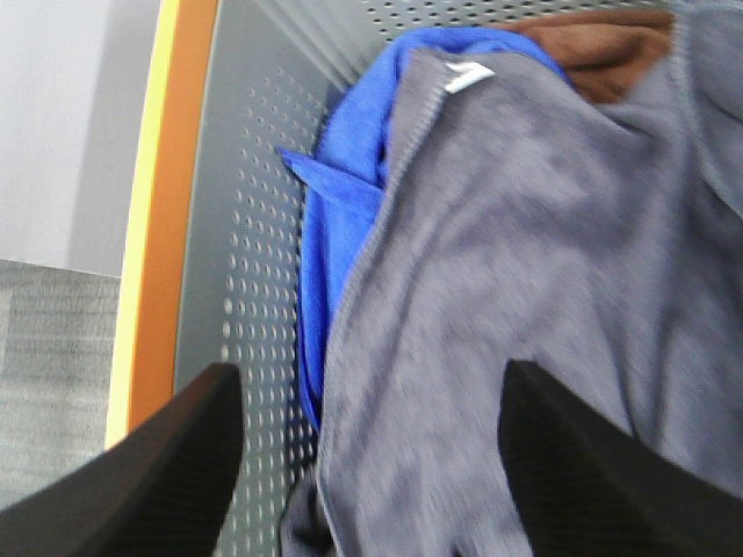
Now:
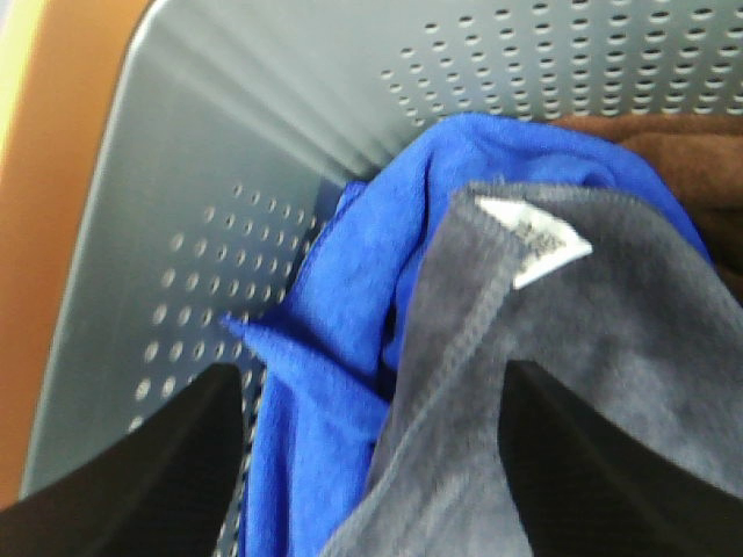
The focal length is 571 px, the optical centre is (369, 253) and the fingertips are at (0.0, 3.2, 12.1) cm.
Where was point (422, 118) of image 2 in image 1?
[390, 37]
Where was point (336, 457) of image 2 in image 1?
[354, 232]
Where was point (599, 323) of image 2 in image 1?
[502, 122]
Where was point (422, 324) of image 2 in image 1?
[398, 129]
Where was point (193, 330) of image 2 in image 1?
[262, 151]
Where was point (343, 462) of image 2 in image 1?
[359, 234]
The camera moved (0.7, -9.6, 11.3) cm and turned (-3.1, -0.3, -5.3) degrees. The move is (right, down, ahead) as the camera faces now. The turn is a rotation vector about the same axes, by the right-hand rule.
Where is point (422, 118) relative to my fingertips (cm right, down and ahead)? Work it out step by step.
Same point in image 1: (390, 37)
Lens distortion: small
Corrected for the turn = (390, 37) rotated by (3.1, 0.3, 5.3) degrees = (415, 4)
Shift in y = 4 - 118 = -114 px
Pixels from centre = 4 - 253 = -249 px
Depth = (focal length * move down - pixels from centre * move ahead) / shift = (571 * (-9.6) - (-249) * 11.3) / (-114) = (-5481.6 - (-2813.7)) / (-114) = -2667.9 / (-114) = 23.4 cm
Right of the camera = (x - centre x) * depth / focal length = (422 - 369) * 23.4 / 571 = 2.2 cm
Down from the camera = (y - centre y) * depth / focal length = (118 - 253) * 23.4 / 571 = -5.5 cm
From the fingertips = (right, down, depth) - fingertips = (2.2, -5.5, 23.4) - (0.0, 3.2, 12.1) = (2.2, -8.7, 11.3) cm
If I closed now, would that point be between the fingertips? no
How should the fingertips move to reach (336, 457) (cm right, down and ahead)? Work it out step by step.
Same point in image 1: (354, 232)
Lens distortion: small
Corrected for the turn = (354, 232) rotated by (3.1, 0.3, 5.3) degrees = (360, 200)
Shift in y = 200 - 457 = -257 px
Pixels from centre = 200 - 253 = -53 px
Depth = (focal length * move down - pixels from centre * move ahead) / shift = (571 * (-9.6) - (-53) * 11.3) / (-257) = (-5481.6 - (-598.9)) / (-257) = -4882.7 / (-257) = 19.0 cm
Right of the camera = (x - centre x) * depth / focal length = (336 - 369) * 19.0 / 571 = -1.1 cm
Down from the camera = (y - centre y) * depth / focal length = (457 - 253) * 19.0 / 571 = 6.8 cm
From the fingertips = (right, down, depth) - fingertips = (-1.1, 6.8, 19.0) - (0.0, 3.2, 12.1) = (-1.1, 3.6, 6.9) cm
If I closed now, would that point be between the fingertips? no
